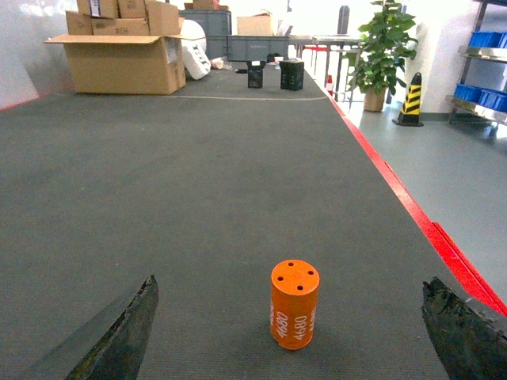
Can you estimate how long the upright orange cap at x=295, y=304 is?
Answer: around 9 cm
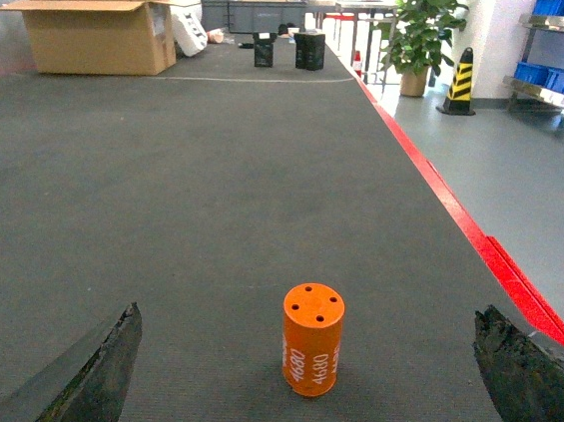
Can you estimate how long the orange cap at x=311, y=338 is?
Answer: around 9 cm
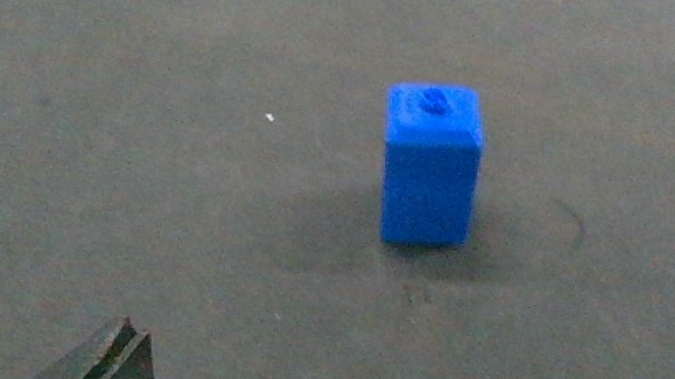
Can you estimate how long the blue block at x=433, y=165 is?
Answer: around 8 cm
